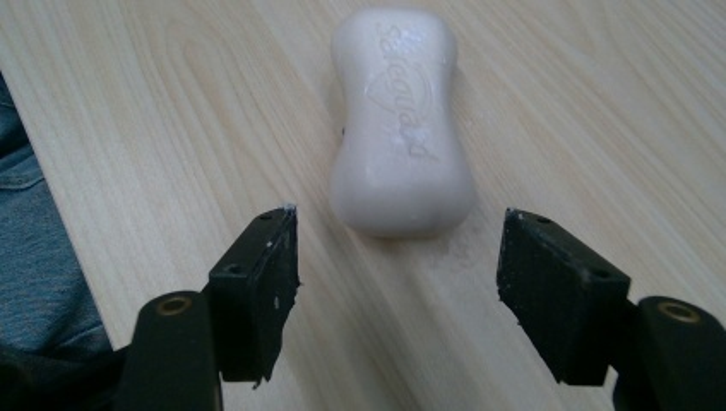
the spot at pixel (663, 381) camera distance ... 2 inches.
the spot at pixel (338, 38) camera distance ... 6 inches.
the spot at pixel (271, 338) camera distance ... 3 inches.
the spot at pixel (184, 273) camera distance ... 5 inches.
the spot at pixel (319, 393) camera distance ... 5 inches.
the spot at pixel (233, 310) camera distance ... 3 inches.
